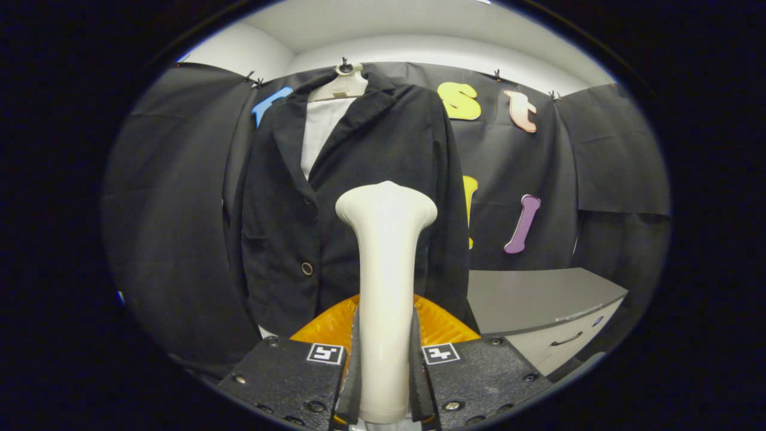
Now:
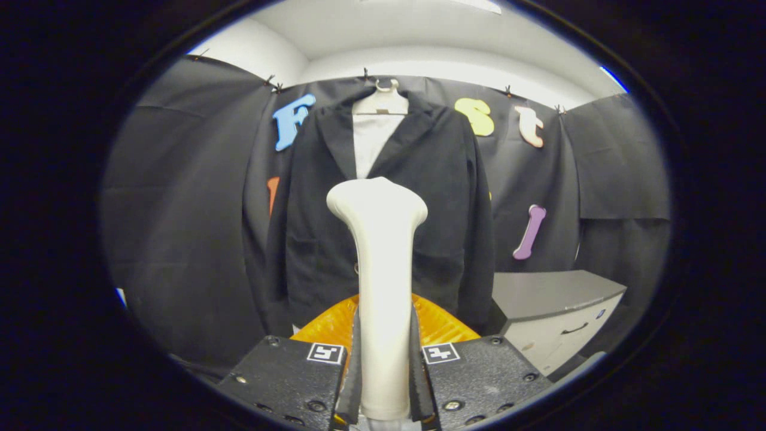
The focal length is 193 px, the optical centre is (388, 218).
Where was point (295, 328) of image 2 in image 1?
[260, 327]
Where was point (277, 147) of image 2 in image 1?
hidden
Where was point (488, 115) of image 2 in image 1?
[474, 98]
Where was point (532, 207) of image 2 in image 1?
[525, 197]
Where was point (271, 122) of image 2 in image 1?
[251, 117]
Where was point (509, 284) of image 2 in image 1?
[495, 283]
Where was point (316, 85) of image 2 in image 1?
[295, 77]
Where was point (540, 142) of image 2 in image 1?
[533, 128]
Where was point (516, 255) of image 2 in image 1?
[507, 248]
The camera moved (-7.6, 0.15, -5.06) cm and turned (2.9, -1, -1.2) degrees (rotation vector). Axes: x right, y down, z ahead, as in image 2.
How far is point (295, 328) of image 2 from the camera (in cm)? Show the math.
Match in image 1: (260, 327)
Lens distortion: too large to triangulate
Estimated depth ≈ 32.0 cm
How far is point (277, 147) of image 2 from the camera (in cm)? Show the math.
Match in image 1: hidden, so can't triangulate
Estimated depth ≈ 77.3 cm
